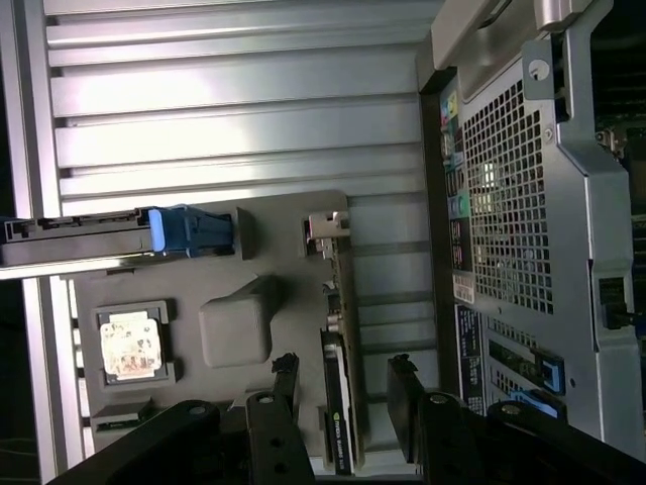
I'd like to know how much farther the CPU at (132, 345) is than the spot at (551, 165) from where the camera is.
~12.7 cm
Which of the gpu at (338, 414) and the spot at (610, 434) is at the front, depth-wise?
the spot at (610, 434)
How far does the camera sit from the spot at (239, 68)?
~31.1 cm
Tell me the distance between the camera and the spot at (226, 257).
~31.1 cm
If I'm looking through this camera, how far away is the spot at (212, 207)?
~30.9 cm
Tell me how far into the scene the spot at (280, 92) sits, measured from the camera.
~31.2 cm
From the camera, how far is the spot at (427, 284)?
~31.8 cm
